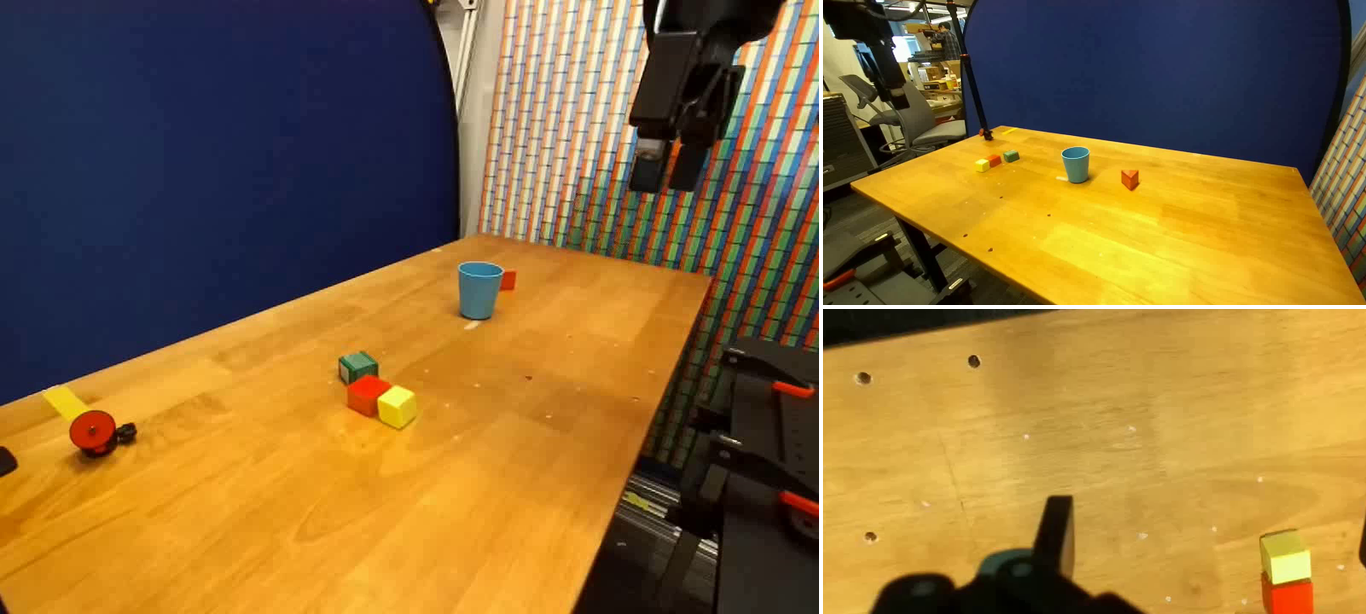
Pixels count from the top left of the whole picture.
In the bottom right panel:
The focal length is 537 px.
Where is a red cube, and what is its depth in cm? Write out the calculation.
Position in the image: (1288, 601)
Edge pixels: (1262, 597), (1313, 597)
Size in the image = 1313 − 1262 = 51 px
Physical size ≈ 4.4 cm
Depth = focal length × physical size ÷ size in the image = 537 × 4.4 ÷ 51 = 46.3 cm
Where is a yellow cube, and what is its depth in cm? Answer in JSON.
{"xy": [1286, 558], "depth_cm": 46.8}
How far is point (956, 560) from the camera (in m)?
0.460
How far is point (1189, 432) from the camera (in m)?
0.439
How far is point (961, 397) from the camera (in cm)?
40.8
